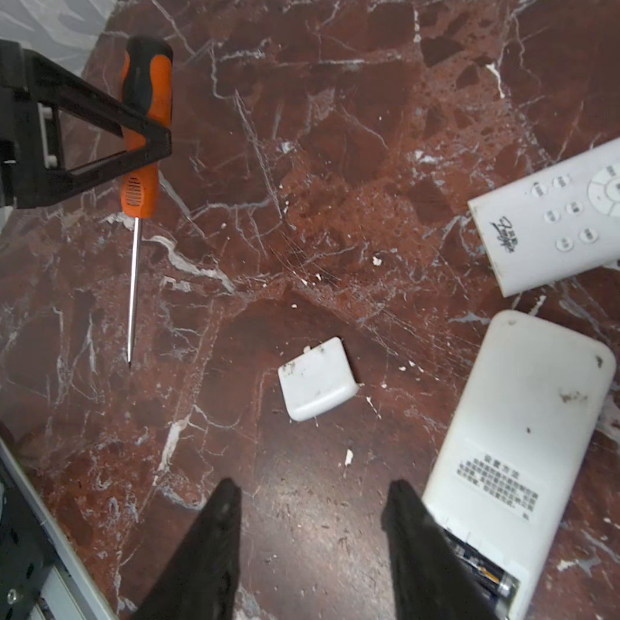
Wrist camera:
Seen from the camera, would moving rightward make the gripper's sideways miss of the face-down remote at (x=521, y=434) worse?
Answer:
No
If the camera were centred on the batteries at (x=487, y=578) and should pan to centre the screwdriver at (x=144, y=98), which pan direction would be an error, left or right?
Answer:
Right
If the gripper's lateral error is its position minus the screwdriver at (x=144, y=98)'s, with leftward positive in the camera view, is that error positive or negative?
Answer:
Negative
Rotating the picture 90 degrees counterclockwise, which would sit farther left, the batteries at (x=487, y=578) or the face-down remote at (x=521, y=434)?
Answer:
The face-down remote
